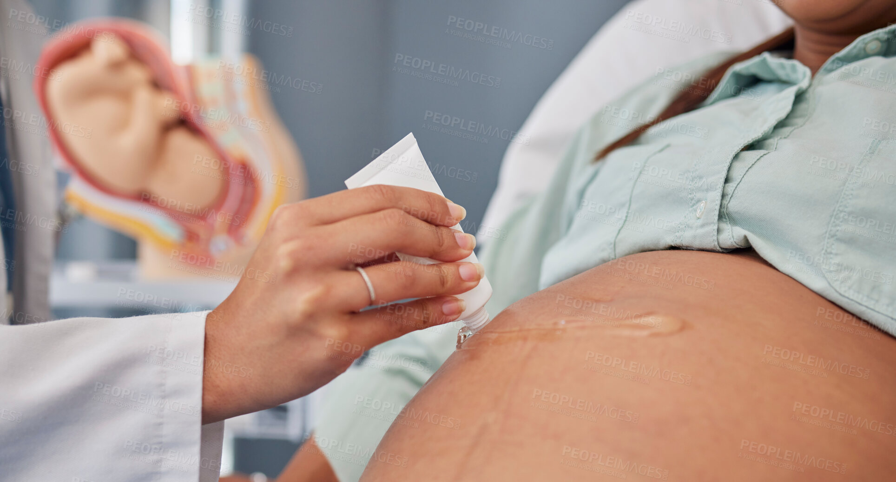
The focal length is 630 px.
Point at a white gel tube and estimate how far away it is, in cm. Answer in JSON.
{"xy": [422, 178], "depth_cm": 33.2}
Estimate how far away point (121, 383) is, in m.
0.33
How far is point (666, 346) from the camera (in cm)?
31.5
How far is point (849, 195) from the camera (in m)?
0.36
